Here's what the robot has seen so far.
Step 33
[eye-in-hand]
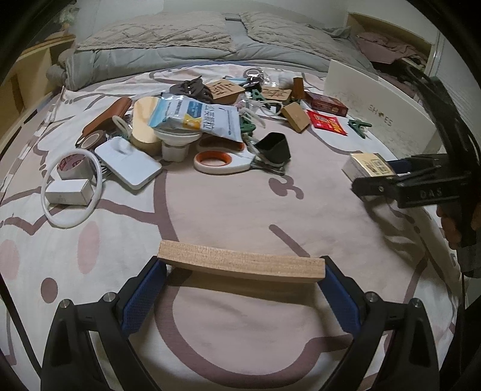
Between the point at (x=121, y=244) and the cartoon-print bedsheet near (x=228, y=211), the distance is 87 mm.
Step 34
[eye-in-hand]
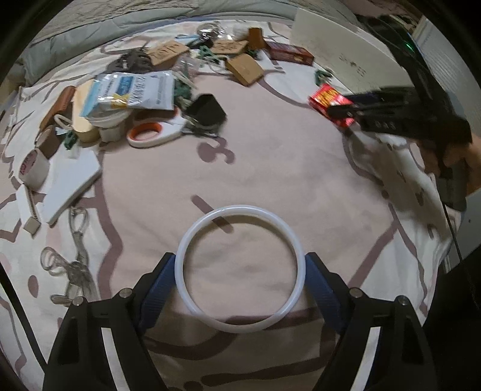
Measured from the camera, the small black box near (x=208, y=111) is 143 mm away.
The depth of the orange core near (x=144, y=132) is 155 mm.
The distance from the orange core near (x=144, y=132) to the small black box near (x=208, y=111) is 67 mm.
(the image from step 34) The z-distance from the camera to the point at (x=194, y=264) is 116 mm.
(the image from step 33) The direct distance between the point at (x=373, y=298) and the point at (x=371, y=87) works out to 400 mm.
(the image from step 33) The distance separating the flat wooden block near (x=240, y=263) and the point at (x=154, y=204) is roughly 90 mm.
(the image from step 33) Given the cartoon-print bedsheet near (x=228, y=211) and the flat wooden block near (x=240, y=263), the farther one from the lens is the cartoon-print bedsheet.
